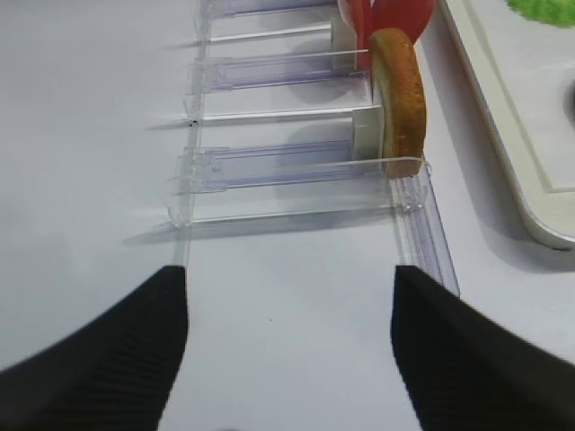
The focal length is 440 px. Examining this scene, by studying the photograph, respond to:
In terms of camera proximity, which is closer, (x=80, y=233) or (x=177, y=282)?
(x=177, y=282)

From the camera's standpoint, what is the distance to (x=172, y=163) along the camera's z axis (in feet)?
1.191

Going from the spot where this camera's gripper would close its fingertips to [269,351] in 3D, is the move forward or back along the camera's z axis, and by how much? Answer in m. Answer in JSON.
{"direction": "forward", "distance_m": 0.150}

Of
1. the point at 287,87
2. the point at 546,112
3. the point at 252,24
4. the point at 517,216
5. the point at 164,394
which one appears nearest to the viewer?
the point at 164,394

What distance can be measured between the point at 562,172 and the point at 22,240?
1.317 feet

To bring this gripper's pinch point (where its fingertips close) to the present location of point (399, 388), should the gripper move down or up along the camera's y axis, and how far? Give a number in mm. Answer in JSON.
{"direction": "down", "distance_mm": 82}

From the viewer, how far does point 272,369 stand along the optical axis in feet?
0.871

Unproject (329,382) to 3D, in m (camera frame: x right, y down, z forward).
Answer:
(0.024, 0.109, 0.258)

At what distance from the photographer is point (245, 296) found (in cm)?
29.3

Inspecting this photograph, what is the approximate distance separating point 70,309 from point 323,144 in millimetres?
221

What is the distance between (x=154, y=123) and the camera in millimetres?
391

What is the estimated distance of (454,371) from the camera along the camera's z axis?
0.081 meters

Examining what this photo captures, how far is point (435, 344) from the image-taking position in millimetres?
91

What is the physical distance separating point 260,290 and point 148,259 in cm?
8.6

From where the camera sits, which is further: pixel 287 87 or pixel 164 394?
pixel 287 87

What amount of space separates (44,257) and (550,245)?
1.155 ft

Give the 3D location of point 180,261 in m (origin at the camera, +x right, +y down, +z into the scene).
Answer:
(-0.077, 0.047, 0.312)

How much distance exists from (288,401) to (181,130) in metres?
0.236

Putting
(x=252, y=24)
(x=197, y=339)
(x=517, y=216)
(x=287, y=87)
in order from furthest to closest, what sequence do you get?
(x=252, y=24) → (x=287, y=87) → (x=517, y=216) → (x=197, y=339)

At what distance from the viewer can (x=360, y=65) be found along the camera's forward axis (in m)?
0.391

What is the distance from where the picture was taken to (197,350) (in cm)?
27.6

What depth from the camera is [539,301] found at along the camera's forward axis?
27.4 cm

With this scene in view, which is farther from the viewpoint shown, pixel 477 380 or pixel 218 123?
pixel 218 123

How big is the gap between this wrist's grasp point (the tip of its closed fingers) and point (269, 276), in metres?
0.181

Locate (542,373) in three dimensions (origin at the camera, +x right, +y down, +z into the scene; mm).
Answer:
(38, 27, 67)

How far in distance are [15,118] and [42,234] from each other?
5.65 inches

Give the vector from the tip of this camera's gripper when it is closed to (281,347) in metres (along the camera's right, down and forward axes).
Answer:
(-0.005, 0.066, 0.151)
